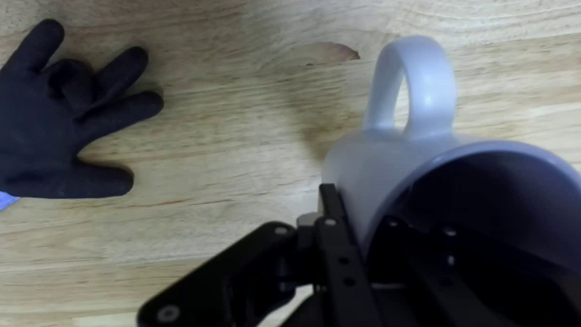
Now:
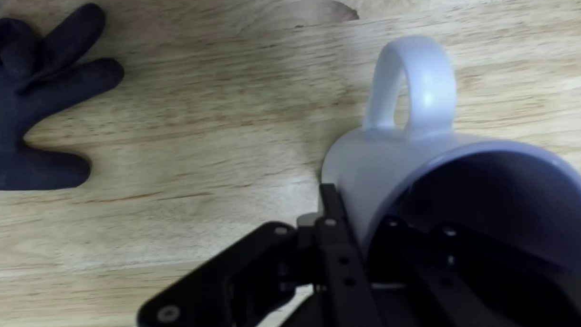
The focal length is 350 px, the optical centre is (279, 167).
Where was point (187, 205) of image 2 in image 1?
[213, 209]
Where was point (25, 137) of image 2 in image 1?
[78, 154]
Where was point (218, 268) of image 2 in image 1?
on the gripper
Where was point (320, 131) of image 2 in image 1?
[326, 150]
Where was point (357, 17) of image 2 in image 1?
[358, 57]
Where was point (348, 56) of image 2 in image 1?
[350, 89]
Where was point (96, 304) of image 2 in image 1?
[135, 291]
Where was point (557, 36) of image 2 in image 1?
[525, 74]
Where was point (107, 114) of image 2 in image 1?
[147, 135]
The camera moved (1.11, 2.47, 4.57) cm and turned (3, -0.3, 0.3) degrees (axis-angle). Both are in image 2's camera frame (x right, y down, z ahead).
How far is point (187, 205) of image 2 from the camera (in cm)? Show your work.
In image 1: (213, 209)
Lens distortion: small
With the camera's turn undone = (213, 209) rotated by (-3, 0.3, -0.3) degrees = (215, 228)
Disparity in x = 215 - 187 = 28 px
Pixels from centre = 215 - 279 = -64 px
Depth = (focal length * move right - pixels from centre * move ahead) / disparity = (350 * 1.11 - (-64) * 4.57) / 28 = (388.5 - (-292.48)) / 28 = 680.98 / 28 = 24.3 cm
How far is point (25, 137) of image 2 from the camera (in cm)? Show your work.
In image 1: (78, 154)
Lens distortion: small
With the camera's turn undone = (78, 154) rotated by (-3, 0.3, -0.3) degrees = (81, 173)
Disparity in x = 81 - 25 = 56 px
Pixels from centre = 81 - 279 = -198 px
Depth = (focal length * move right - pixels from centre * move ahead) / disparity = (350 * 1.11 - (-198) * 4.57) / 56 = (388.5 - (-904.86)) / 56 = 1293.36 / 56 = 23.1 cm
